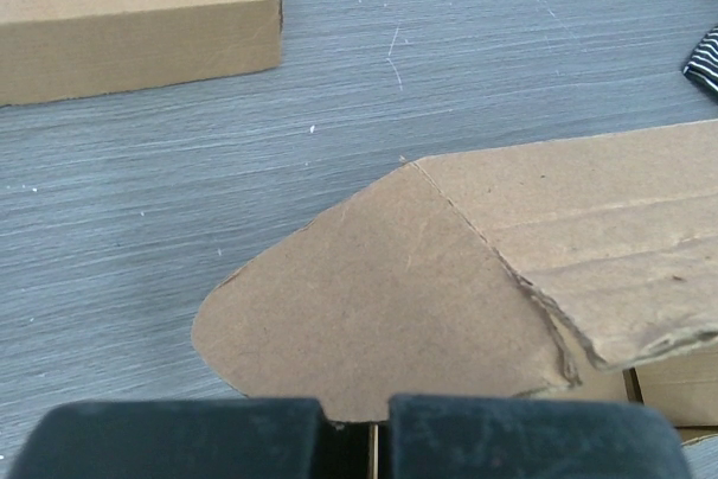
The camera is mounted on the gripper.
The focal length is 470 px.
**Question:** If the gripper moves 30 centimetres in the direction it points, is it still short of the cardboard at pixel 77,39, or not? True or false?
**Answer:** False.

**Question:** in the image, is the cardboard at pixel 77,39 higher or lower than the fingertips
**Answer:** Higher.

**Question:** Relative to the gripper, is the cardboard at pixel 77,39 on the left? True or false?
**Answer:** True.

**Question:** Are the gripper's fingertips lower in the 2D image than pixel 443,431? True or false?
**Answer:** False.

